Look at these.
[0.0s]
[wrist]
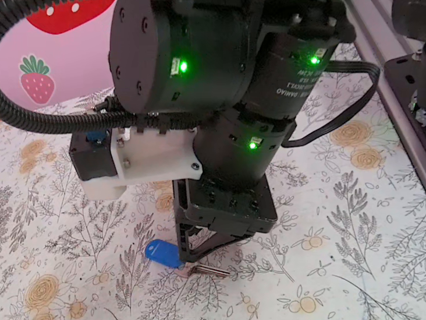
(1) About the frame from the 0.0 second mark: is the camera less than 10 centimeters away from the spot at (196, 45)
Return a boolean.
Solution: false
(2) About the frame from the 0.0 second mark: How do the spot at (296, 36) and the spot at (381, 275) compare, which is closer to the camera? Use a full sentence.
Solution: Of the spot at (296, 36) and the spot at (381, 275), the shallower in depth is the spot at (296, 36).
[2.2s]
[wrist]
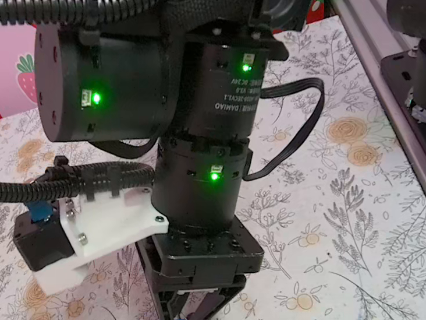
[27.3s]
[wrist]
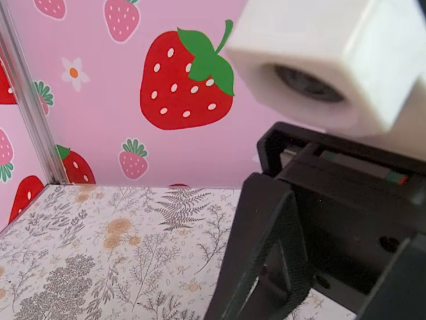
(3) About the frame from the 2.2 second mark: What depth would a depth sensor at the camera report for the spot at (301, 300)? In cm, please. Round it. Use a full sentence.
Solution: The scene depth at the spot at (301, 300) is 31 centimeters.
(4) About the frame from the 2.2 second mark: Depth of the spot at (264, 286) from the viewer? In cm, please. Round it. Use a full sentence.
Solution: Along the camera's viewing axis, the spot at (264, 286) is 32 centimeters out.
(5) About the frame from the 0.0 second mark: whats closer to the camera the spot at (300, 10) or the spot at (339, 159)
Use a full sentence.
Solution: Of the spot at (339, 159) and the spot at (300, 10), the one nearer the lens is the spot at (300, 10).
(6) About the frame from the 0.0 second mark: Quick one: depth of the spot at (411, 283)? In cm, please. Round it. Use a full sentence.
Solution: The spot at (411, 283) is at a depth of 30 centimeters.
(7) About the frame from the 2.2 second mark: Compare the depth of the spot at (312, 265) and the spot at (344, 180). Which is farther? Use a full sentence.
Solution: Checking the spot at (312, 265) against the spot at (344, 180), the farther from the camera turns out to be the spot at (344, 180).
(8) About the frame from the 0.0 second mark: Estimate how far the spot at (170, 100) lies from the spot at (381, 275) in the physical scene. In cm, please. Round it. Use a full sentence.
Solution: From the spot at (381, 275) to the spot at (170, 100) it is 22 centimeters.
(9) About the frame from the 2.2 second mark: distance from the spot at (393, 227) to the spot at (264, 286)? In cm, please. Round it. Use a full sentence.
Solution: distance from the spot at (393, 227) to the spot at (264, 286) is roughly 11 centimeters
